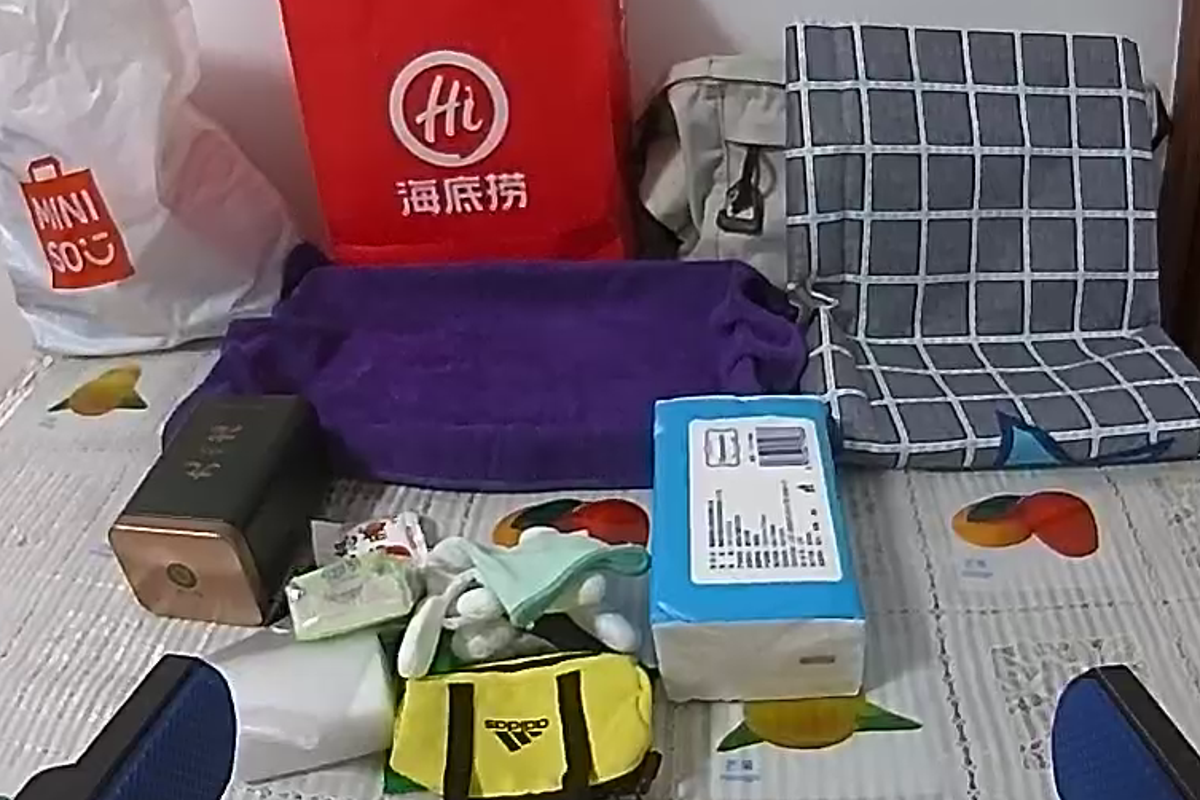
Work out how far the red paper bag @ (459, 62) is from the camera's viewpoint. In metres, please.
~0.637 metres.
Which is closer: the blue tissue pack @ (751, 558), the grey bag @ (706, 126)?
The blue tissue pack.
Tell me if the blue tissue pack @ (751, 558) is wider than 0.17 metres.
Nope.
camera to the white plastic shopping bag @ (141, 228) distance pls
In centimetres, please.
~61.7 centimetres.
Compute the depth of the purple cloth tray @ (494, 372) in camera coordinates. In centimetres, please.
~64.8 centimetres.
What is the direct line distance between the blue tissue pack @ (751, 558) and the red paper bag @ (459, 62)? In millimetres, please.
~406 millimetres.
